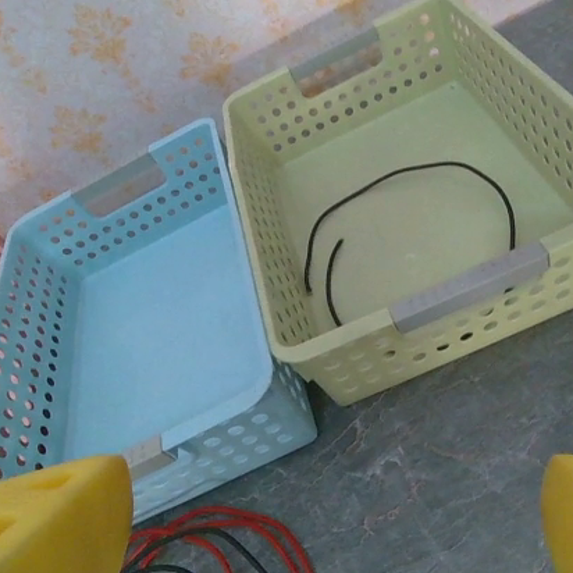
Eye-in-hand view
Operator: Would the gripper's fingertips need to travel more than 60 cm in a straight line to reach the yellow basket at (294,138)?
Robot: No.
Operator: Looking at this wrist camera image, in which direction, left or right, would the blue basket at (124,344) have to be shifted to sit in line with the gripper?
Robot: Right.
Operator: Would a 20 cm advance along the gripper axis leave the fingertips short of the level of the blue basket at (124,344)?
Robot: Yes.
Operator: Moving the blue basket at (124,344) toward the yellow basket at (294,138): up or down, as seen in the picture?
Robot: Up.
